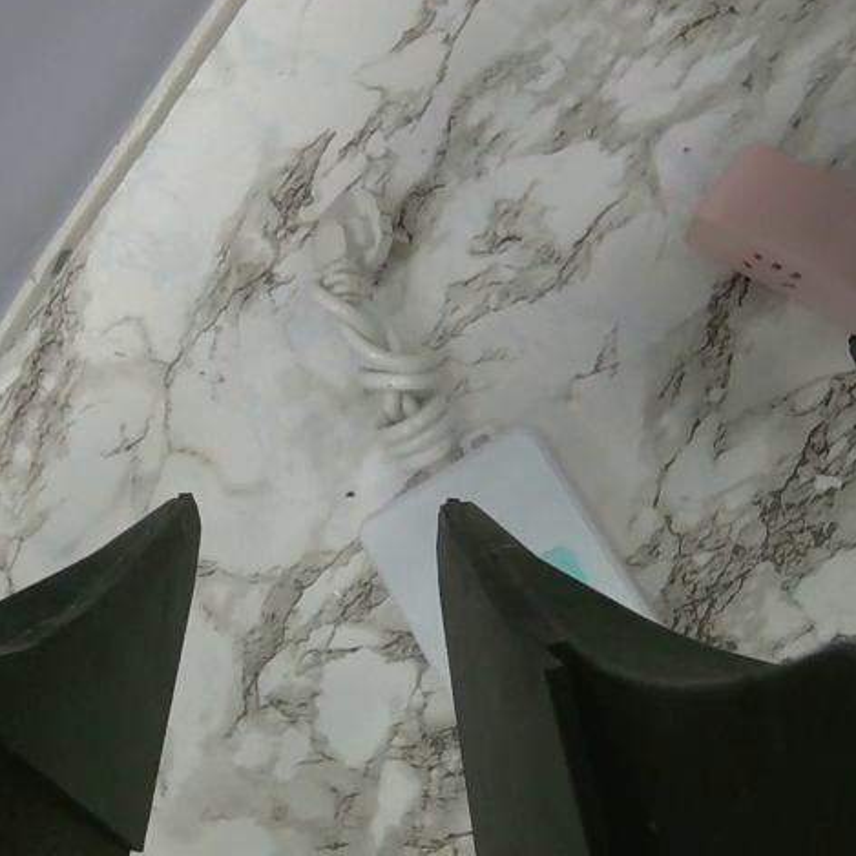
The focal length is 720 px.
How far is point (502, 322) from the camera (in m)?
0.28
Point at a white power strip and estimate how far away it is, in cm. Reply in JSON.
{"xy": [508, 473], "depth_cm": 25.5}
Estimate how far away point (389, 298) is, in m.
0.30
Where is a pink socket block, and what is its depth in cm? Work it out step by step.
Position in the image: (783, 221)
Endpoints: (794, 298), (846, 179)
Span in the image = sqrt((846 - 794)^2 + (298 - 179)^2) = 130 px
Actual span: about 4.1 cm
Distance from the camera = focal length * actual span / span in the image = 720 * 4.1 / 130 = 22.7 cm
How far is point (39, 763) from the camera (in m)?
0.07
